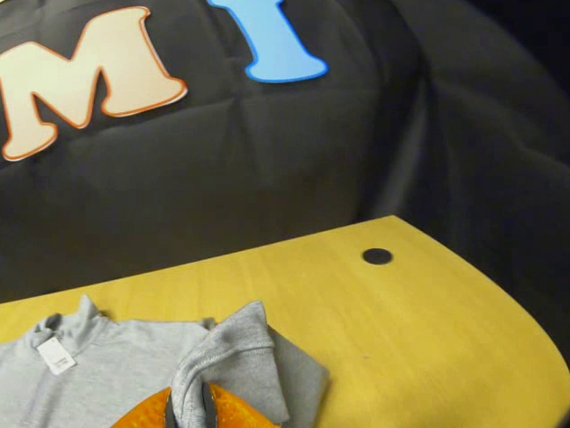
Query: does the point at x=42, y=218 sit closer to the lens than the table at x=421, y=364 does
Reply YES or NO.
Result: NO
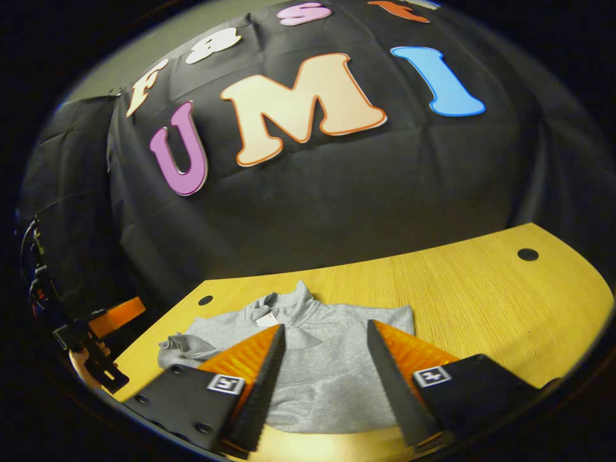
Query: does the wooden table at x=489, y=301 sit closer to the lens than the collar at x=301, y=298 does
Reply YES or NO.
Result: YES
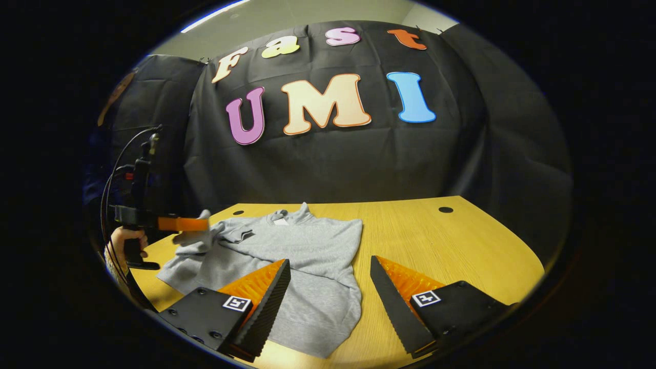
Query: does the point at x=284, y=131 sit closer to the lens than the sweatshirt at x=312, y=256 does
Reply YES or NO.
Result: NO
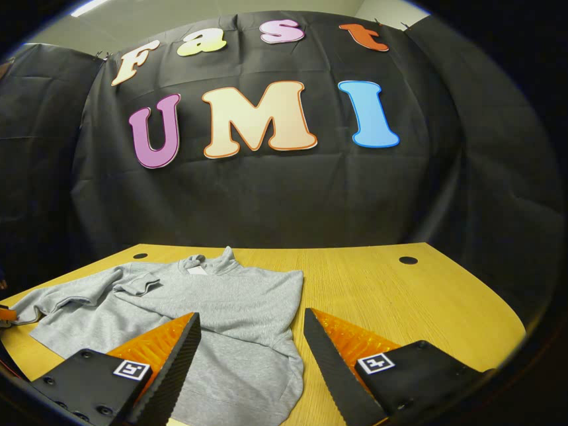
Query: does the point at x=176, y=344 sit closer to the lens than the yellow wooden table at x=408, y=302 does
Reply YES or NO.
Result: YES
